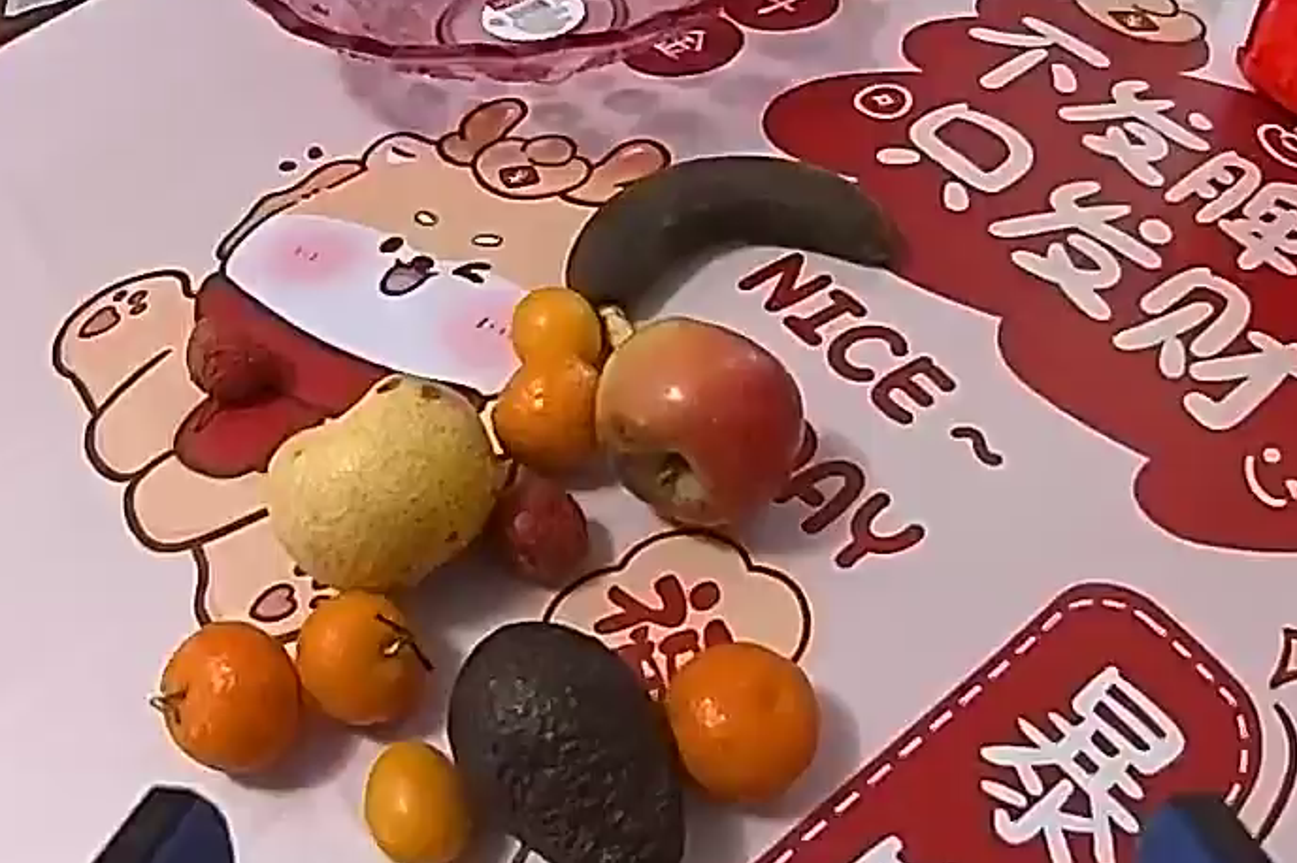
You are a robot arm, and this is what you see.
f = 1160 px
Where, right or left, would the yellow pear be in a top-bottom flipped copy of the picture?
left

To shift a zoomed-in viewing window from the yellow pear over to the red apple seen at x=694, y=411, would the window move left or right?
right

